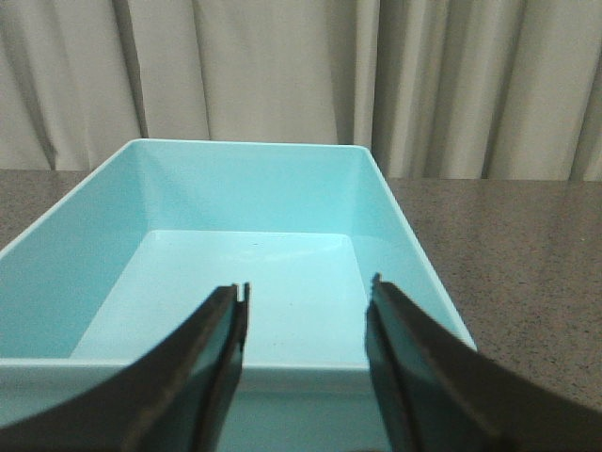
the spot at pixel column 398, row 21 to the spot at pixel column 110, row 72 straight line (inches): 15.3
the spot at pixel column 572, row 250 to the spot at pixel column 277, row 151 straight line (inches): 13.3
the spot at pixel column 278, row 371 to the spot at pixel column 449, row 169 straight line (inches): 23.1
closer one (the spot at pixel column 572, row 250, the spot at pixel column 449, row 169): spot at pixel column 572, row 250
